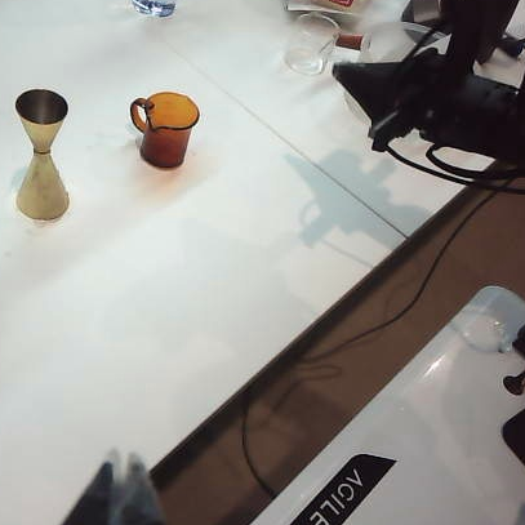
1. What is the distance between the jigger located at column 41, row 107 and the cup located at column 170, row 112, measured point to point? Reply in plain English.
Straight-line distance, the jigger located at column 41, row 107 to the cup located at column 170, row 112: 17.2 cm.
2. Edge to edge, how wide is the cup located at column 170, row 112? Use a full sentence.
The estimated width of the cup located at column 170, row 112 is 5.7 cm.
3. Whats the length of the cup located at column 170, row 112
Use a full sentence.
The estimate for the length of the cup located at column 170, row 112 is 8.0 cm.
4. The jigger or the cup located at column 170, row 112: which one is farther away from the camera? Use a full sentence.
Measured from the camera, the farther of the jigger and the cup located at column 170, row 112 is the cup.
